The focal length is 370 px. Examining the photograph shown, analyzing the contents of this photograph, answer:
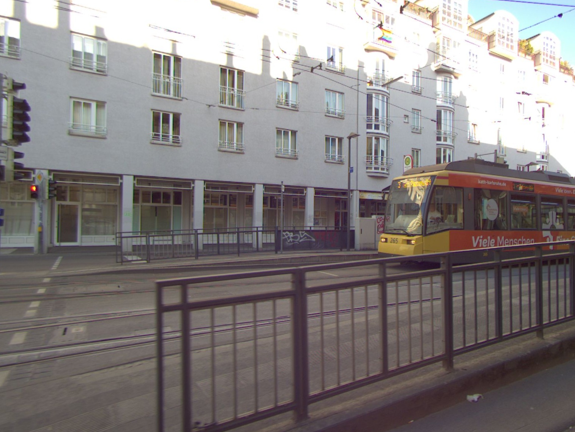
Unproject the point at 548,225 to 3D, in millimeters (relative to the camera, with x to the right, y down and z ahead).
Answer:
(9520, 342, 13032)

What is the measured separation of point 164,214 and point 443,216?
15572 mm

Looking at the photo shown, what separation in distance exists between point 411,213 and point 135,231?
14986 mm

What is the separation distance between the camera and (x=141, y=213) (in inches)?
836

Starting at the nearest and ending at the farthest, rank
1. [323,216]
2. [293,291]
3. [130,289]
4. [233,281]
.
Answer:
[293,291], [130,289], [233,281], [323,216]

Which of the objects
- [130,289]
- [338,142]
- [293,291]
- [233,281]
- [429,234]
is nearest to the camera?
[293,291]

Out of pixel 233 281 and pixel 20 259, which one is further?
pixel 20 259

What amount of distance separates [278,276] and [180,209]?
506 inches

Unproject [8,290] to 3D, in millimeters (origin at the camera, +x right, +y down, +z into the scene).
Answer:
(-6584, 1700, 9321)

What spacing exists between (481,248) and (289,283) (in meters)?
6.24

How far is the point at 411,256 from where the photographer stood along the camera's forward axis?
35.5 ft

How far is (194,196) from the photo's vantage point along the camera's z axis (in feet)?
63.6

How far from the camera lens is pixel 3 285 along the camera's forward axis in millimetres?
10412

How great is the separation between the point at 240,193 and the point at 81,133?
911 centimetres

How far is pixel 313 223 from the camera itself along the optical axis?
1027 inches

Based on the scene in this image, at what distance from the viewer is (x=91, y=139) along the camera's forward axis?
17.5 m

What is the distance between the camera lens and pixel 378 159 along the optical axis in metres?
26.5

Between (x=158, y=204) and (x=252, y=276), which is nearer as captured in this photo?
(x=252, y=276)

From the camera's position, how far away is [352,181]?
78.0 feet

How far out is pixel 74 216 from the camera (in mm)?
19742

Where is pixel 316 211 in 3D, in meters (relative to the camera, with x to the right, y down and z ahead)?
(2.08, -0.31, 26.22)

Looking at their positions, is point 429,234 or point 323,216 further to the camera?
point 323,216

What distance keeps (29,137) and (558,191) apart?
21235 millimetres
